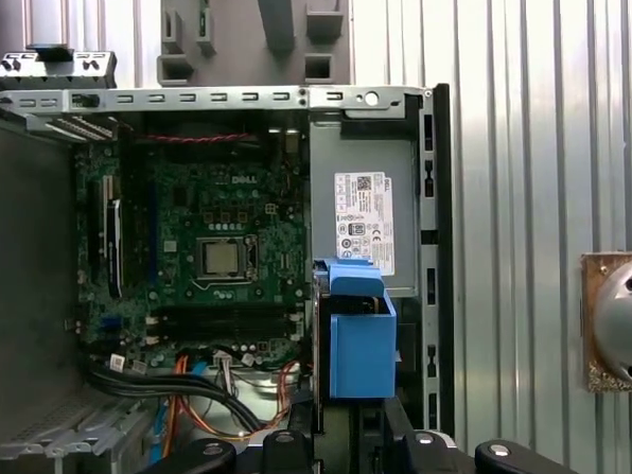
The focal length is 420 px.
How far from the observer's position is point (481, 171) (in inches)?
18.55

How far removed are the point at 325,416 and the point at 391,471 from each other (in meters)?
0.026

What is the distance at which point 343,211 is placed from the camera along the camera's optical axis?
0.312 meters

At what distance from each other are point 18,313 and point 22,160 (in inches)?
5.25

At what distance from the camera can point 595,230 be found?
0.471 metres

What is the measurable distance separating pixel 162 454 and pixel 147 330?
119 mm

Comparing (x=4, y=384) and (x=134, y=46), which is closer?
(x=4, y=384)

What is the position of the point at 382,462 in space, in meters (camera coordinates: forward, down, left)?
(0.129, 0.070, -0.021)

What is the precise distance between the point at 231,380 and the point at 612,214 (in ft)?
1.503

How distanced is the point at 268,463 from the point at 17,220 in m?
0.368

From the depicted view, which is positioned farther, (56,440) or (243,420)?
(243,420)

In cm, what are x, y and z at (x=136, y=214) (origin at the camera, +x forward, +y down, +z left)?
(40.7, -2.1, 17.3)

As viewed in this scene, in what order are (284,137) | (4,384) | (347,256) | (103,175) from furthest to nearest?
(103,175) → (284,137) → (4,384) → (347,256)

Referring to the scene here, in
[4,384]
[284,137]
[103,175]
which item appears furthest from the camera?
[103,175]

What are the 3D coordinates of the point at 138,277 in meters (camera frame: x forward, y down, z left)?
(0.408, 0.039, 0.172)

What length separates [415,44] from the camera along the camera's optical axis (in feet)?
1.544

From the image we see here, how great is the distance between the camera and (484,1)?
18.58 inches

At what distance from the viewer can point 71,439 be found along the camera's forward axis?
325 mm

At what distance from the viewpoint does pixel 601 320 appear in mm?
448

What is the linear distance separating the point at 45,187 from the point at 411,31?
41.7 cm

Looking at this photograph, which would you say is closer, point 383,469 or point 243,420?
point 383,469

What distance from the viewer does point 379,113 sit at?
299 mm

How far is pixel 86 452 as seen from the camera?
31.1cm
